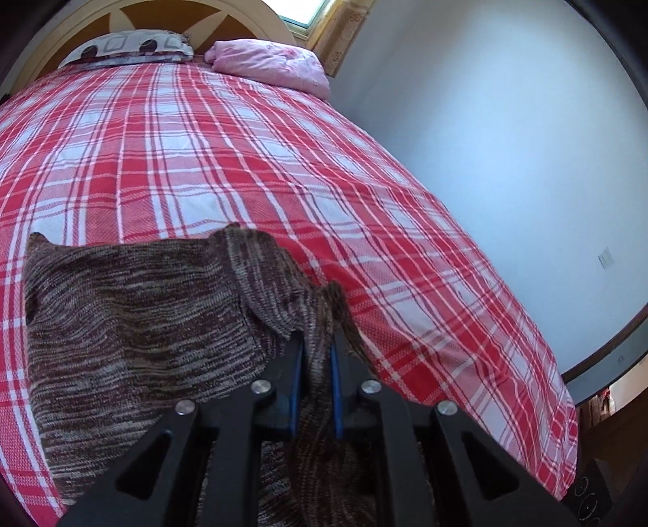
Q1. How far is the brown marled knit garment at [134, 320] from where the picture was taken?
A1. 106 millimeters

Q2. what is distance of the white wall at [506, 162] to the camera
A2. 955 millimeters

Q3. Given the pink folded blanket at [271, 65] and point [141, 183], return the one farther from the camera.
A3. The pink folded blanket at [271, 65]

Q4. For this image, determine the depth of point [159, 236].
A4. 179 millimeters

Q5. Estimate the true distance between point [218, 128] and the brown marled knit garment at [134, 320].
A5. 365 millimeters

